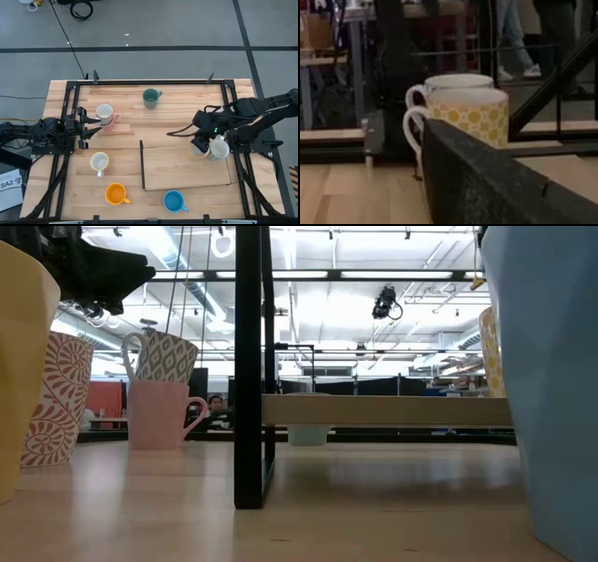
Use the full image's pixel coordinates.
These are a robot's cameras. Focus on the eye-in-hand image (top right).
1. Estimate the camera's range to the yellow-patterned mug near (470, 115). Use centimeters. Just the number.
53.6
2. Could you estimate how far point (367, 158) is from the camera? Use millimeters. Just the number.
765
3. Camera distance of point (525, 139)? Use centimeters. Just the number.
86.9
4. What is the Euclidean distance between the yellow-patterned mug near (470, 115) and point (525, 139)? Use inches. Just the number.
13.8
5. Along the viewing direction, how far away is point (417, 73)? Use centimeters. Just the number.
70.7
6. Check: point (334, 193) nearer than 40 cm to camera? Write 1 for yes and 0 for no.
0
